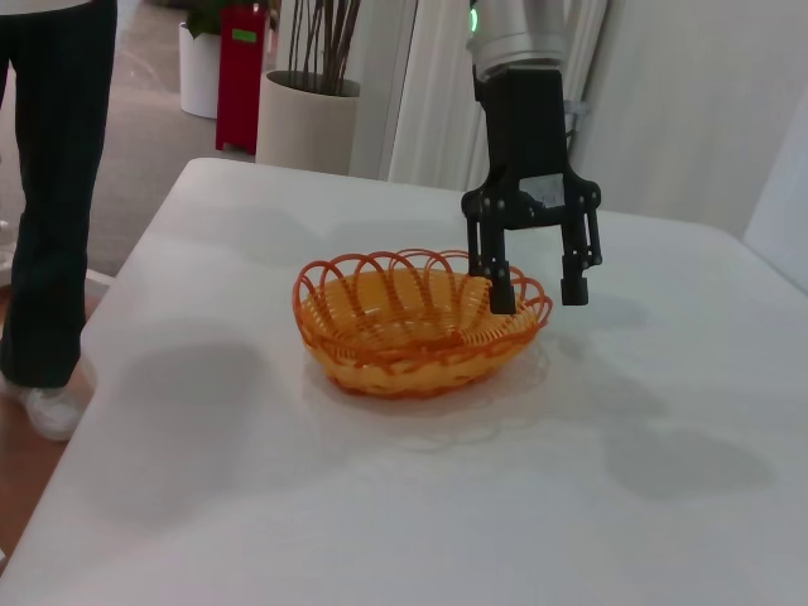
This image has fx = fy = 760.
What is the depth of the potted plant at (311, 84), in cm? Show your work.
Physical size ≈ 28.3 cm
Opposite edges: (261, 80), (358, 88)
Size in pixels = sqrt((358 - 261)^2 + (88 - 80)^2) = 97 px
Distance from the camera = focal length * physical size / size in pixels = 760 * 28.3 / 97 = 221.7 cm
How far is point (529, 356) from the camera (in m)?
0.524
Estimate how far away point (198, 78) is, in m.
3.369
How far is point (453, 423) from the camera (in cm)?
43.8
